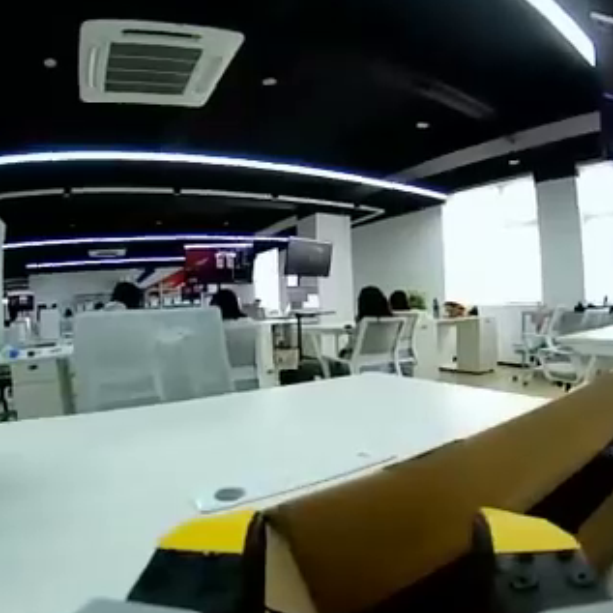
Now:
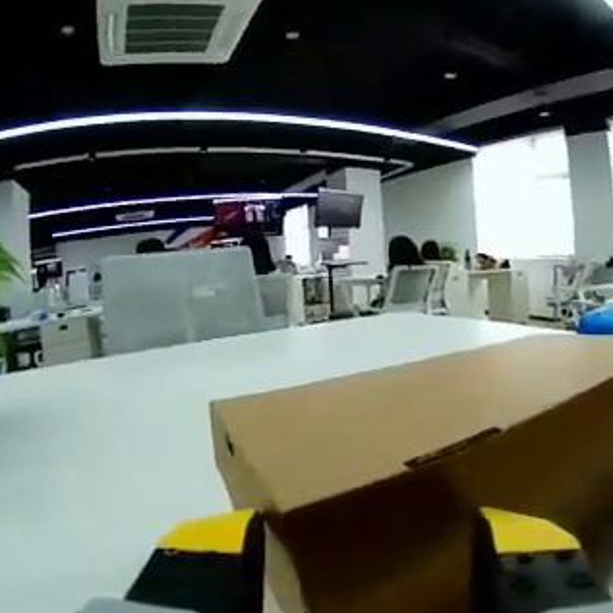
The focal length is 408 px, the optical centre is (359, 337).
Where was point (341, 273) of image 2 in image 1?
[309, 321]
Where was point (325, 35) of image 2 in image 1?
[301, 83]
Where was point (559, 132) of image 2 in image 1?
[528, 179]
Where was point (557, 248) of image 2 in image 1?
[526, 294]
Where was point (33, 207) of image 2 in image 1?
[8, 238]
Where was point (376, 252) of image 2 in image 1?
[344, 300]
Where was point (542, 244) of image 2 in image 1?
[510, 290]
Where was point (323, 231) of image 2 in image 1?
[293, 279]
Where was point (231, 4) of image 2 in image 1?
[209, 48]
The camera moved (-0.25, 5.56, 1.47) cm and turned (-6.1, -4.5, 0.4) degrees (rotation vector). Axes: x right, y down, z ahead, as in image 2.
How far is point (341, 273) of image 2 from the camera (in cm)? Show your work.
Same point in image 1: (309, 321)
Lens distortion: small
With the camera's turn undone = (309, 321) rotated by (6.1, 4.5, -0.4) degrees = (341, 278)
Shift in y = 278 − 273 = 5 px, too small to triangulate
Depth ≈ 427.2 cm
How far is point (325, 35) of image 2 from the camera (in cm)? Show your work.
Same point in image 1: (301, 83)
Lens distortion: too large to triangulate
Depth ≈ 249.0 cm
